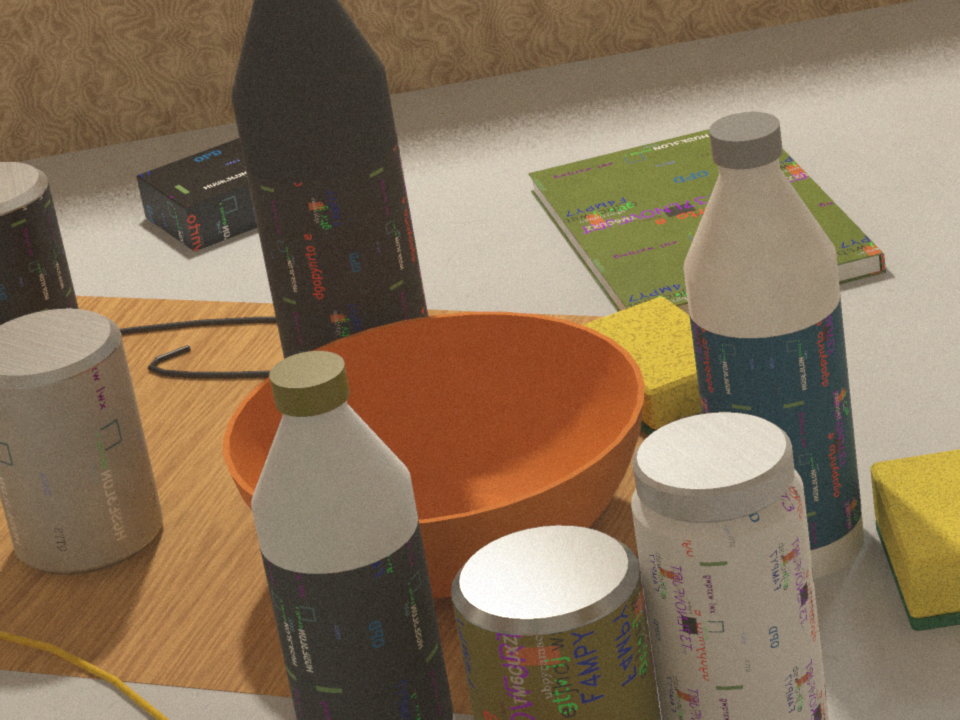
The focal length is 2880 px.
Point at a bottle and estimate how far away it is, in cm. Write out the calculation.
Position in the image: (776, 326)
Opposite edges: (694, 355), (844, 337)
Span in pixels = sqrt((844 - 694)^2 + (355 - 337)^2) = 151 px
Real span ≈ 6.5 cm
Distance from the camera = focal length * real span / span in pixels = 2880 * 6.5 / 151 = 124.0 cm
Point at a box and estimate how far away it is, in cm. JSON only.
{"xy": [200, 196], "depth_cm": 168.9}
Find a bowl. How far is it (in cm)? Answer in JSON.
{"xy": [479, 424], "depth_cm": 140.8}
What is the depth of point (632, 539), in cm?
133.9
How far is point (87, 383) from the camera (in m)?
1.341
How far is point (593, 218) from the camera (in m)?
1.622
